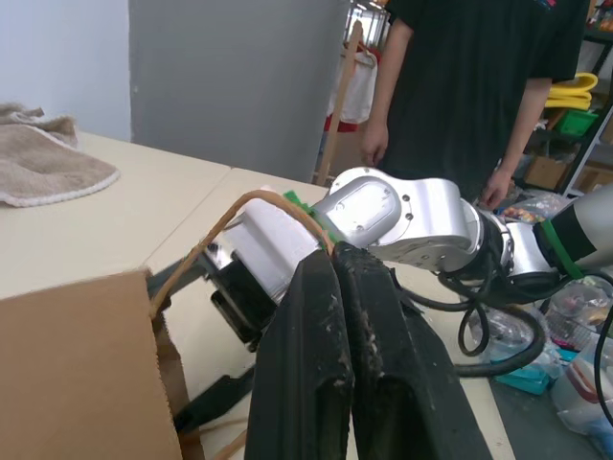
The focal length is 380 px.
far object the spot at pixel <495, 270> vs the spot at pixel <309, 42> - The spot at pixel <309, 42>
the spot at pixel <148, 273> depth estimate - 185 mm
lens-to-spot at pixel <552, 284> distance - 297 mm
camera depth of the spot at pixel <349, 328> - 67 mm
depth of the spot at pixel <284, 270> - 163 mm
the spot at pixel <442, 83> distance from lens - 903 mm
